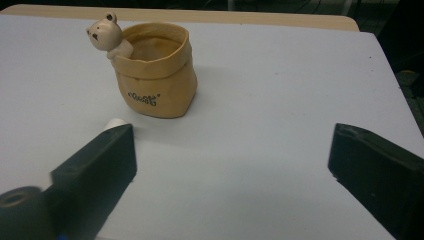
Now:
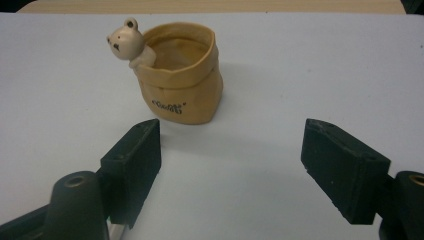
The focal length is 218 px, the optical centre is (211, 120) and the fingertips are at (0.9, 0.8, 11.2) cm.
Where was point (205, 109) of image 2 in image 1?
[179, 102]
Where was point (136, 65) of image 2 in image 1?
[113, 56]
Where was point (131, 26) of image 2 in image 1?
[110, 19]
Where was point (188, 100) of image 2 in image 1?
[162, 91]
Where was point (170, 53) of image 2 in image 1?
[147, 51]
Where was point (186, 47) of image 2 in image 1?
[163, 46]
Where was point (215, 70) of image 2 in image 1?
[188, 66]
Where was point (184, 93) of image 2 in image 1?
[158, 84]
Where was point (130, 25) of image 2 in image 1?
[109, 18]
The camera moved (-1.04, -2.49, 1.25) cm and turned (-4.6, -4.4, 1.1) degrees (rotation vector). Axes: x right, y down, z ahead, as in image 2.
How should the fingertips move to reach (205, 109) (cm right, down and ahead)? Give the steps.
In image 1: (179, 102)
Lens distortion: small
Corrected for the turn = (179, 102) rotated by (4.6, 4.4, -1.1) degrees = (195, 85)
Parallax in y = 85 - 109 = -24 px
Pixels from centre = 85 - 120 = -35 px
Depth = (focal length * move down - pixels from centre * move ahead) / parallax = (218 * (-2.49) - (-35) * 1.25) / (-24) = (-542.82 - (-43.75)) / (-24) = -499.07 / (-24) = 20.8 cm
Right of the camera = (x - centre x) * depth / focal length = (205 - 211) * 20.8 / 218 = -0.6 cm
Down from the camera = (y - centre y) * depth / focal length = (109 - 120) * 20.8 / 218 = -1.0 cm
From the fingertips = (right, down, depth) - fingertips = (-0.6, -1.0, 20.8) - (0.9, 0.8, 11.2) = (-1.5, -1.8, 9.6) cm
Is that point where the fingertips would close? no
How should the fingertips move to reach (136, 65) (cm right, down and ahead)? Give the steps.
In image 1: (113, 56)
Lens distortion: small
Corrected for the turn = (113, 56) rotated by (4.6, 4.4, -1.1) degrees = (129, 41)
Parallax in y = 41 - 65 = -24 px
Pixels from centre = 41 - 120 = -79 px
Depth = (focal length * move down - pixels from centre * move ahead) / parallax = (218 * (-2.49) - (-79) * 1.25) / (-24) = (-542.82 - (-98.75)) / (-24) = -444.07 / (-24) = 18.5 cm
Right of the camera = (x - centre x) * depth / focal length = (136 - 211) * 18.5 / 218 = -6.4 cm
Down from the camera = (y - centre y) * depth / focal length = (65 - 120) * 18.5 / 218 = -4.7 cm
From the fingertips = (right, down, depth) - fingertips = (-6.4, -4.7, 18.5) - (0.9, 0.8, 11.2) = (-7.3, -5.5, 7.3) cm
Is that point where the fingertips would close? no
